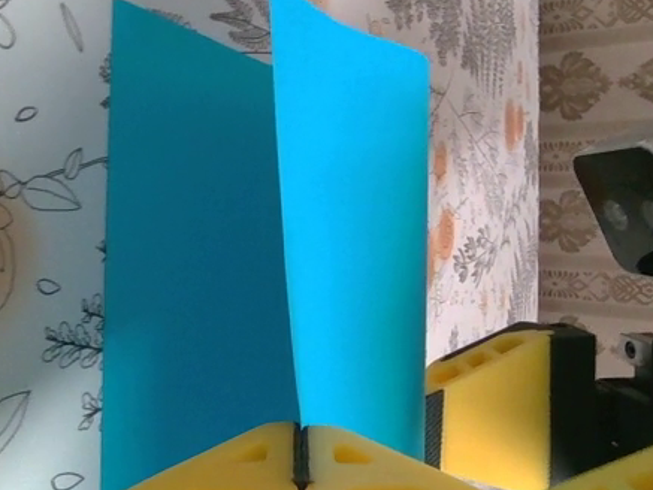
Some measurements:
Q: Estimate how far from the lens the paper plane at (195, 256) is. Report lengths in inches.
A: 5.1 inches
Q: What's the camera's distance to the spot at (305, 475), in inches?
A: 2.9 inches
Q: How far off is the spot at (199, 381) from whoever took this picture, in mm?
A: 128 millimeters
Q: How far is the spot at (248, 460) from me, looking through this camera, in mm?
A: 79 millimeters
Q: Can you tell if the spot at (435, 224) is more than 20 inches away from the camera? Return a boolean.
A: false
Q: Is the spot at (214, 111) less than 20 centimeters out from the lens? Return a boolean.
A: true
